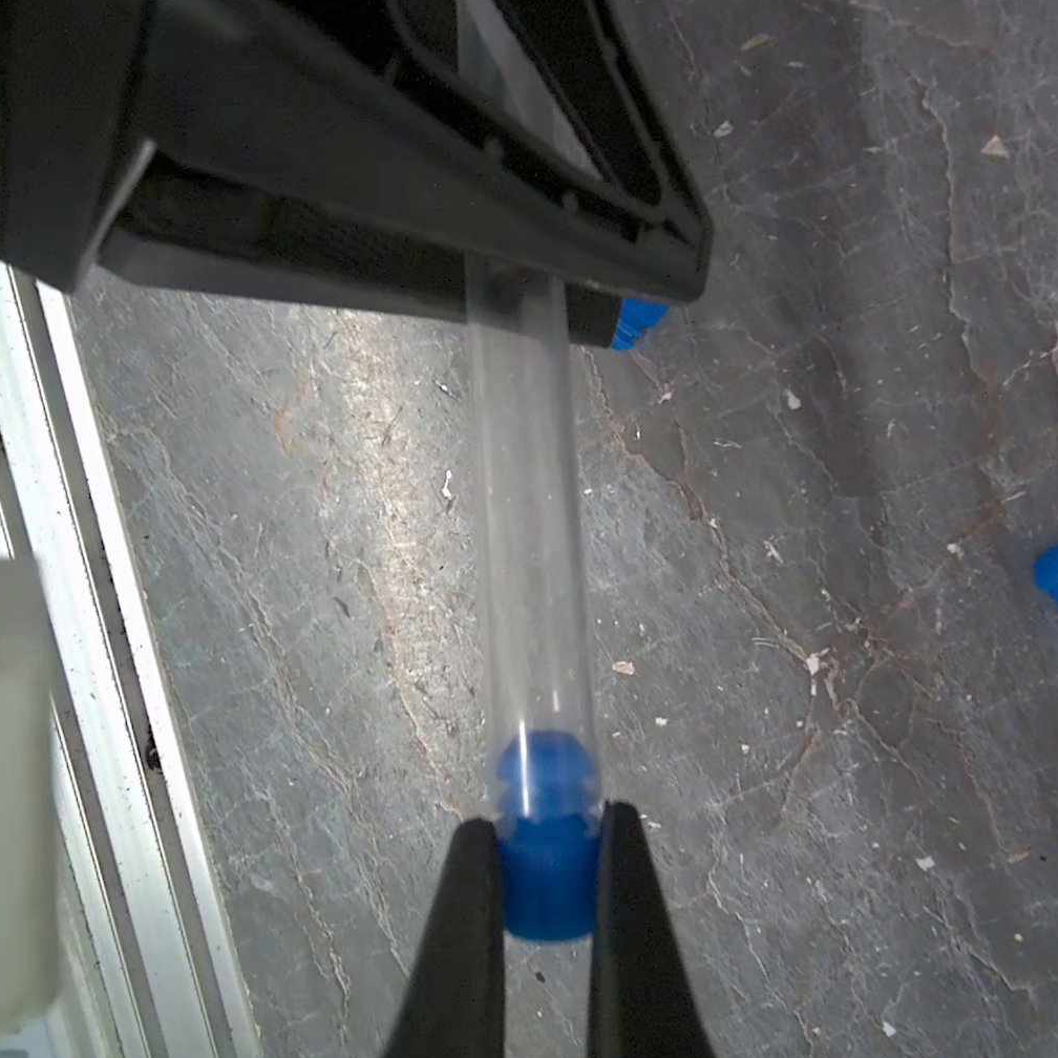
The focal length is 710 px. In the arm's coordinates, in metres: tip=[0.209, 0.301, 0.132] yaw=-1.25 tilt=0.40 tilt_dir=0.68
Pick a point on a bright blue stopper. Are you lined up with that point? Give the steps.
Bright blue stopper: at (549, 887)
Where the gripper would land: (532, 875)
Offset right in the picture ≈ 0.004 m
Offset up in the picture ≈ 0.005 m
Picture right, in the arm's axes = (cos(yaw), sin(yaw)) = (cos(-1.25), sin(-1.25)) = (0.315, -0.949)
Picture up, in the arm's axes = (-sin(yaw), cos(yaw)) = (0.949, 0.315)
Move = offset right × picture right + offset up × picture up = 0.004 × (0.315, -0.949) + 0.005 × (0.949, 0.315) = (0.006, -0.002) m
Target = tip + move = (0.209, 0.301) + (0.006, -0.002) = (0.215, 0.299) m
Length of the move = √(0.006² + (-0.002)²) = 0.006 m
Lined up (within 0.02 m)? 0.006 < 0.02, so yes
